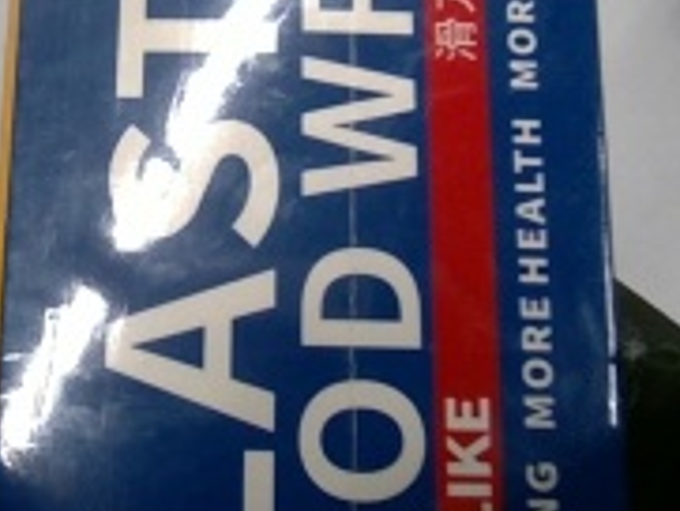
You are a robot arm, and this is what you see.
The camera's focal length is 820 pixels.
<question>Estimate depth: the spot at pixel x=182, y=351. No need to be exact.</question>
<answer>7 centimeters.</answer>
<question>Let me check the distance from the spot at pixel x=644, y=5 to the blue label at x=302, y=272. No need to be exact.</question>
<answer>25 centimeters.</answer>
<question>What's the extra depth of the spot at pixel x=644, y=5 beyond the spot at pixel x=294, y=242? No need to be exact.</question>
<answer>22 centimeters.</answer>
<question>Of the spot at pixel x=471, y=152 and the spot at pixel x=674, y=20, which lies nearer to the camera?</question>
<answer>The spot at pixel x=471, y=152.</answer>
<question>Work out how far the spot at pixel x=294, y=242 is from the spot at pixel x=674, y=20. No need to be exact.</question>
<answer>26 centimeters.</answer>
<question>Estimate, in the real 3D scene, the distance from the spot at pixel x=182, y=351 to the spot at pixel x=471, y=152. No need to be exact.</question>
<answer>3 centimeters.</answer>
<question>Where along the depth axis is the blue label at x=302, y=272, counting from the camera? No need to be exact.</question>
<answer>7 centimeters.</answer>
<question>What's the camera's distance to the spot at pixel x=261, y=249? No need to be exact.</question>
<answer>7 centimeters.</answer>
